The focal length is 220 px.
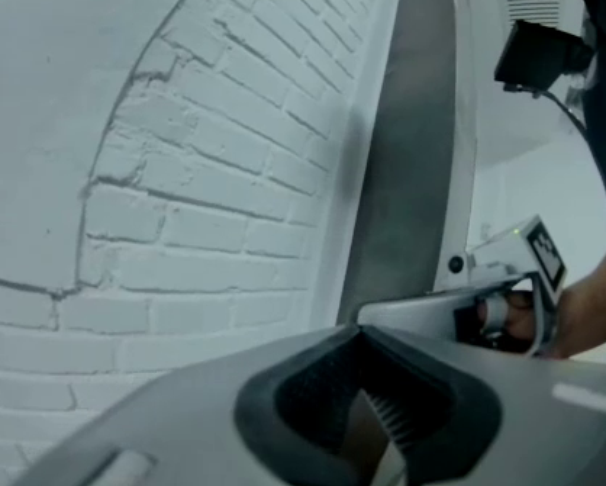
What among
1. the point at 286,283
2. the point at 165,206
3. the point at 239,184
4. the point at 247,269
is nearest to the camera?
the point at 165,206

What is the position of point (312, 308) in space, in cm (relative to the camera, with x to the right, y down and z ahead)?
(1.9, 14.5, 48.2)

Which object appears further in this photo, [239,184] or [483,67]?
[483,67]

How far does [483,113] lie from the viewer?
1.73 meters

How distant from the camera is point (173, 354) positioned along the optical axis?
0.991ft

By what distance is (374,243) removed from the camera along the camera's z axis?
0.45 m

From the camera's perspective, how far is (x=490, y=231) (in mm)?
2127

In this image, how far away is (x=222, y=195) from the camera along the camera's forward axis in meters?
0.31

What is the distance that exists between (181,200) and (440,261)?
1.390 ft

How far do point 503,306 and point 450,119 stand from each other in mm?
414

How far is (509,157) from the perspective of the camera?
77.61 inches

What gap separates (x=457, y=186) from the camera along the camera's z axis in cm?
37.3

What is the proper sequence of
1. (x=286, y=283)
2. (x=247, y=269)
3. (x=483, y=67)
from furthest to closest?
1. (x=483, y=67)
2. (x=286, y=283)
3. (x=247, y=269)

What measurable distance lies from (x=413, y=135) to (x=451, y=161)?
109 millimetres

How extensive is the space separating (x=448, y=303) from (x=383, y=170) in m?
0.41

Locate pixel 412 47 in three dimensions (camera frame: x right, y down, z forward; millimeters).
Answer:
(275, -533, 407)

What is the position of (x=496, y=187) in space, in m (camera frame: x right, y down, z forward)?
(2.500, -0.686, 2.107)

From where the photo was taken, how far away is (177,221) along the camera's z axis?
27.8 centimetres

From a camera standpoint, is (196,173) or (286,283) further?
(286,283)

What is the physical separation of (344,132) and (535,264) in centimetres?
44.1

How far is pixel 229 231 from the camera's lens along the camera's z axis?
1.089 ft

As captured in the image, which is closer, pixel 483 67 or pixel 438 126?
pixel 438 126

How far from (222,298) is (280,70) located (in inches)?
15.27
